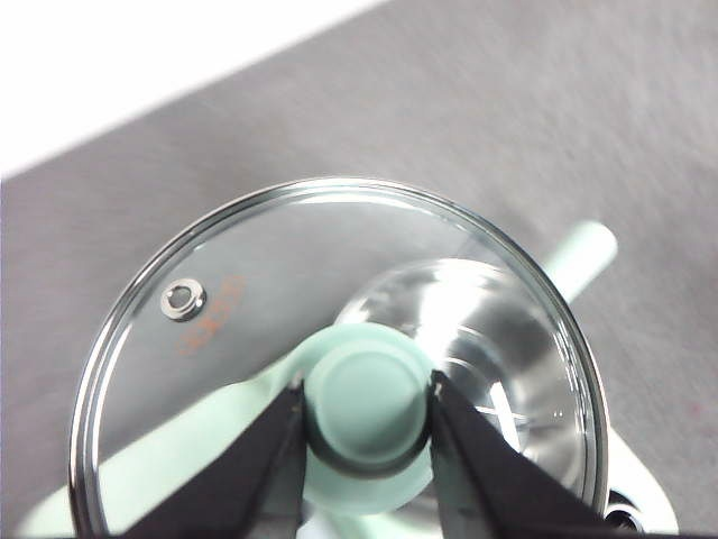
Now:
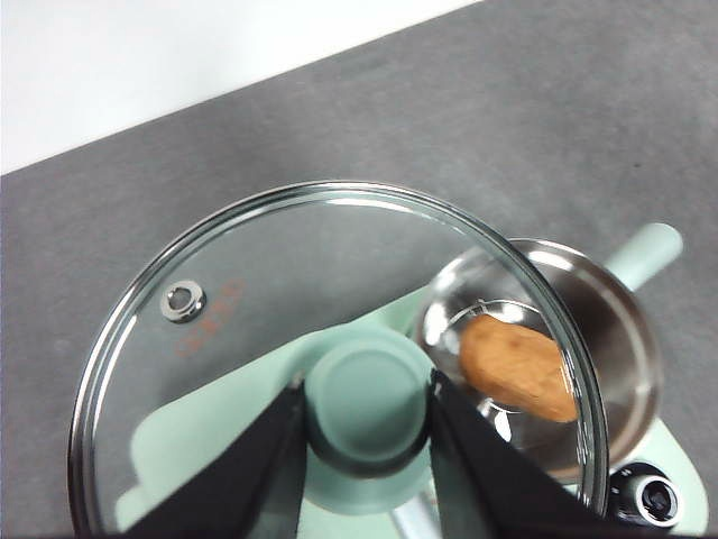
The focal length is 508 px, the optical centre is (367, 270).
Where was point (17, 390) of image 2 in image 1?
out of view
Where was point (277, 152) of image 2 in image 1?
[179, 180]
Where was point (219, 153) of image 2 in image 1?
[111, 188]
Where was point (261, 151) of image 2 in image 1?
[161, 180]
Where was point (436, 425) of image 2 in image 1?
on the gripper
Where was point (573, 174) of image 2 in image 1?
[505, 172]
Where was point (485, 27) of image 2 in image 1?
[398, 23]
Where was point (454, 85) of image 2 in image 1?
[371, 88]
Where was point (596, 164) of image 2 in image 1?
[527, 159]
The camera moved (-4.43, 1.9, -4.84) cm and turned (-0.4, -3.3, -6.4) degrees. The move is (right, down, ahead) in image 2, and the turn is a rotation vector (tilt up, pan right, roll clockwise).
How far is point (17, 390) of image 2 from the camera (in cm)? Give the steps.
Match in image 1: out of view, so can't triangulate
Depth by eye ~ 43.1 cm
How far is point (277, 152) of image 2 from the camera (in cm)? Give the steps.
Match in image 1: (179, 180)
Lens distortion: small
With the camera's turn undone = (179, 180) rotated by (0.4, 3.3, 6.4) degrees = (222, 160)
Disparity in x = 222 - 277 = -55 px
Pixels from centre = 222 - 367 = -145 px
Depth = (focal length * move right - pixels from centre * move ahead) / disparity = (508 * (-4.43) - (-145) * (-4.84)) / (-55) = (-2250.44 - 701.8) / (-55) = -2952.24 / (-55) = 53.7 cm
